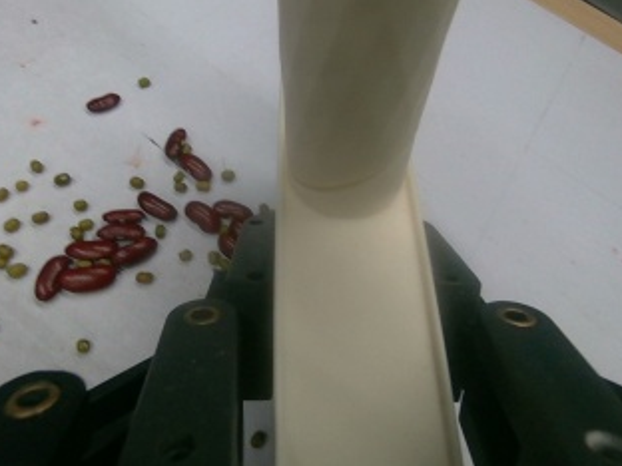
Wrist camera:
3.2 inches: is the spot at pixel (42, 34) farther than that from the camera? Answer yes or no.

yes

Which of the spot at pixel (329, 377) and the spot at pixel (46, 184) is the camera farther from?

the spot at pixel (46, 184)

What's the straight distance from the spot at pixel (479, 345) over to the spot at pixel (98, 375)?

roughly 4.6 inches

The spot at pixel (479, 345): more than 1.5 inches from the lens or not? Answer yes or no.

yes

Find the real distance, not the image one, between the spot at pixel (46, 184) and the spot at pixel (591, 220).

roughly 9.9 inches

how far away is the spot at pixel (98, 375) from the camera in this shot

roughly 5.2 inches

